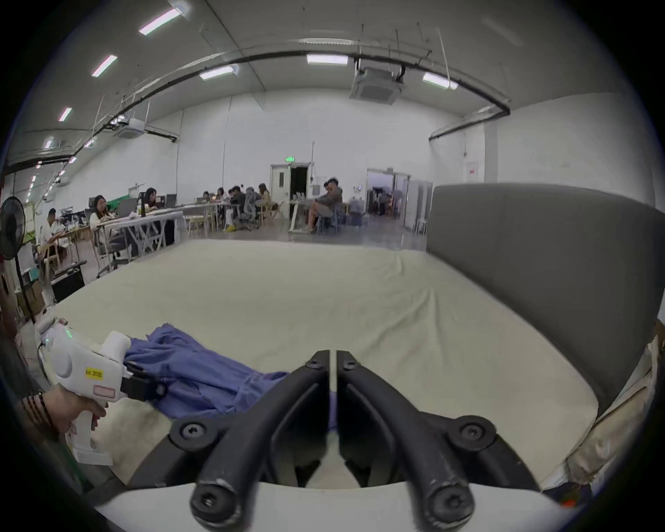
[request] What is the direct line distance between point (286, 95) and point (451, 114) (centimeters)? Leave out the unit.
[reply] 676.9
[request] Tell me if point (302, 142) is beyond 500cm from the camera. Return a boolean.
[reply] True
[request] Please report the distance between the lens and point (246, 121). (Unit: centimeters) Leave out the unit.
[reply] 564.1
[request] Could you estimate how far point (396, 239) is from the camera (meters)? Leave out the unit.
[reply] 4.843
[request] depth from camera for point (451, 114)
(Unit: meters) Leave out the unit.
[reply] 5.628
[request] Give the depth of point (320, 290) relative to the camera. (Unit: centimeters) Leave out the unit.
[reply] 69.4
